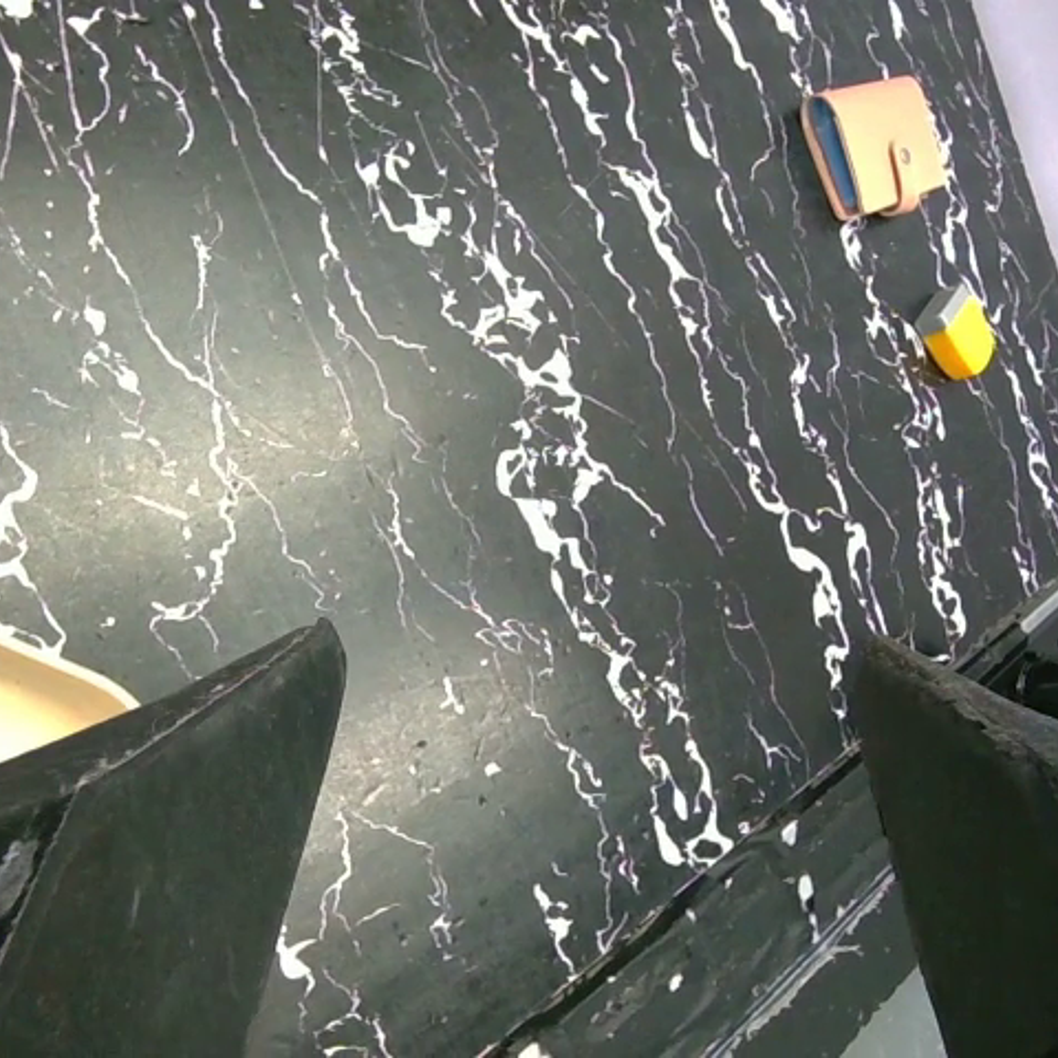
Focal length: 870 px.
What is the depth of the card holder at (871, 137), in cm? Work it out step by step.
Real span ≈ 7.9 cm
Edge pixels: (858, 84), (890, 215)
Span in pixels = √((890 − 858)² + (215 − 84)²) = 135 px
Depth = focal length × real span ÷ span in pixels = 870 × 7.9 ÷ 135 = 50.9 cm
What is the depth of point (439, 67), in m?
0.377
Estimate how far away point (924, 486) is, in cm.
53.9
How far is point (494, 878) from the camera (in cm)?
34.5
